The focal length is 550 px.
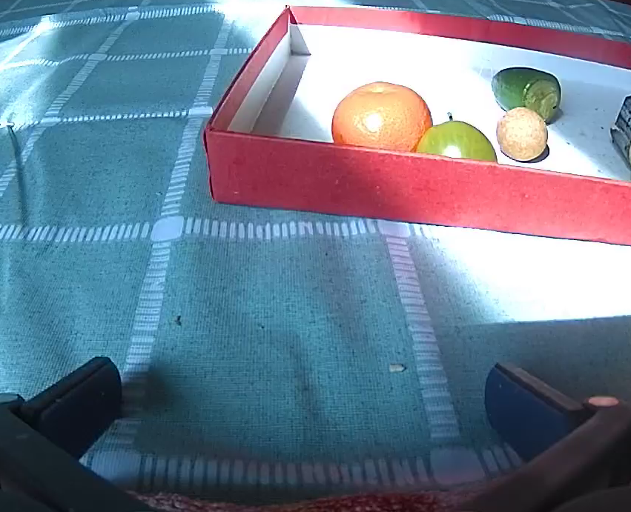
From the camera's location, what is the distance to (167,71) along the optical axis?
339mm

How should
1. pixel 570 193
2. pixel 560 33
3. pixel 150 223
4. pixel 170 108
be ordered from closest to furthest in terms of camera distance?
pixel 570 193 → pixel 150 223 → pixel 170 108 → pixel 560 33

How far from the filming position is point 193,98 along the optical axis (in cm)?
30.4

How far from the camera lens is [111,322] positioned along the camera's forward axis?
17.3 cm

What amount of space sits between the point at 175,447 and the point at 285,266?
8.0 centimetres

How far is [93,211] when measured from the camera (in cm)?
22.1

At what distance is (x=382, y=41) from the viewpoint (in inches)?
13.44

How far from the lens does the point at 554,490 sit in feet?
0.22

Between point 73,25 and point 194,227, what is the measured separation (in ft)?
1.11

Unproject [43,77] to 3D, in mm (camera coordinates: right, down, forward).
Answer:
(-189, -123, 337)

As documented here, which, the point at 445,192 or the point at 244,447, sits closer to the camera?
the point at 244,447

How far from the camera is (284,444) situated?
0.464 ft

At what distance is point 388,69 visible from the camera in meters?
0.33

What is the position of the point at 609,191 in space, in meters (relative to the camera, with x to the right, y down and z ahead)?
(0.111, -0.023, 0.187)

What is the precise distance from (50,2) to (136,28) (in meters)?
0.19

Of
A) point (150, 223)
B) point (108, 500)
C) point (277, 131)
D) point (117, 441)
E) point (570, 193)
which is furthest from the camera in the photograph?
point (277, 131)

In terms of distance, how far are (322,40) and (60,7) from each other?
1.091 ft

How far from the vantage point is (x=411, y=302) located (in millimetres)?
184

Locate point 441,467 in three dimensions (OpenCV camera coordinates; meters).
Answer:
(0.033, 0.056, 0.136)

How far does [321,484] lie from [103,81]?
0.29m

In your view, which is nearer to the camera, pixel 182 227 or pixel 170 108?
pixel 182 227

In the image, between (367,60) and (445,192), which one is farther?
(367,60)

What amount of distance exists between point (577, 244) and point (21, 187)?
0.25 m
